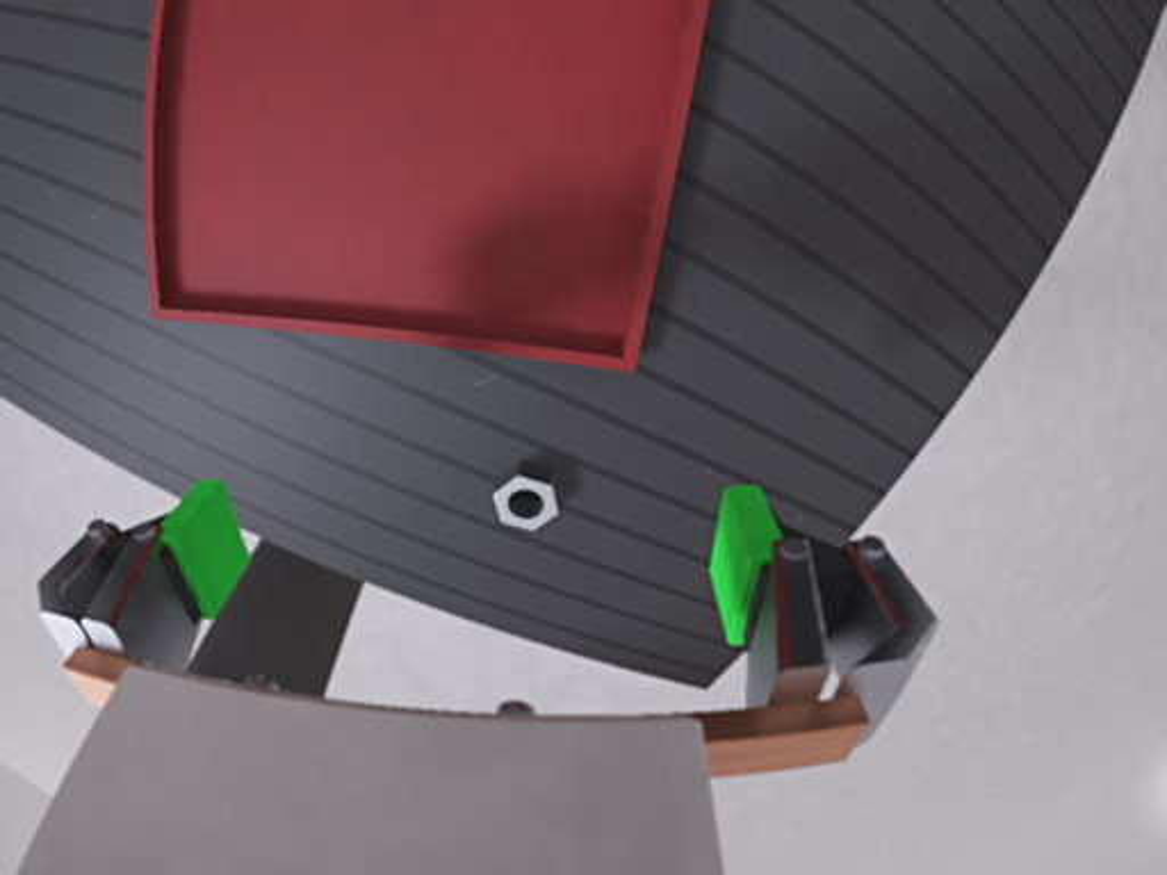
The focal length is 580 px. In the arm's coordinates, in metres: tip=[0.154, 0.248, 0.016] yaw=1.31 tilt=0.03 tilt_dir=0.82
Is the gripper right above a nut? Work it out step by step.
Nut: at (525, 509)
Spot straight below the gripper: (495, 381)
Gap right in the picture ≈ 0.008 m
Gap up in the picture ≈ -0.045 m
Picture right, in the arm's axes = (cos(yaw), sin(yaw)) = (cos(1.31), sin(1.31)) = (0.258, 0.966)
Picture up, in the arm's axes = (-sin(yaw), cos(yaw)) = (-0.966, 0.258)
Move = gap right × picture right + gap up × picture up = 0.008 × (0.258, 0.966) + (-0.045) × (-0.966, 0.258) = (0.046, -0.004) m
New position = tip + move = (0.154, 0.248) + (0.046, -0.004) = (0.200, 0.244) m
Distance to move = √(0.046² + (-0.004)²) = 0.046 m
Lined up (within 0.02 m)? 0.046 ≥ 0.02, so no
